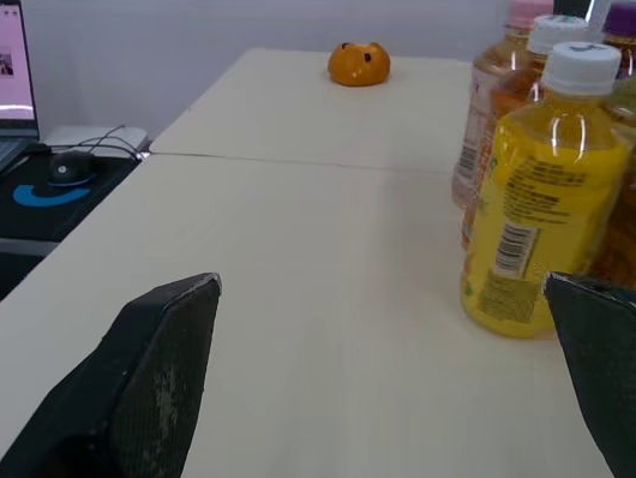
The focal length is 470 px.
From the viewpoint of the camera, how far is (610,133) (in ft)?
0.678

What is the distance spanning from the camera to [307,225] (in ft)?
1.189

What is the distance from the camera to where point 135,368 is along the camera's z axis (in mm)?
65

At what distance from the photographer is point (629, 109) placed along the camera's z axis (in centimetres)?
24.9

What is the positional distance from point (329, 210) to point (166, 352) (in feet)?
1.016

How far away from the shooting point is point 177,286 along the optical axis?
3.64 inches

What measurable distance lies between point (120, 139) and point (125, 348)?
2.902 ft

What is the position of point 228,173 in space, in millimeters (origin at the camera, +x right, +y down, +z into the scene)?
(-80, -59, 431)

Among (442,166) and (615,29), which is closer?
(615,29)

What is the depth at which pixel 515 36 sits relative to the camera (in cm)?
30.9

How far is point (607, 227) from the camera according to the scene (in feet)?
0.766

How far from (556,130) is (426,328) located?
0.128 meters

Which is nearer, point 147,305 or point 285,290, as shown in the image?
point 147,305

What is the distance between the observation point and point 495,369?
0.249 m

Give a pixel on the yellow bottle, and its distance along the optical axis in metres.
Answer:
(533, 207), 0.220 metres

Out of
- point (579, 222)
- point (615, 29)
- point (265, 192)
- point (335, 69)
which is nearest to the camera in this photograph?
point (579, 222)

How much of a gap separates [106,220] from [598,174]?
1.084 ft

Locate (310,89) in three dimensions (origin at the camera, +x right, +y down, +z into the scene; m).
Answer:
(-0.010, -0.195, 0.621)
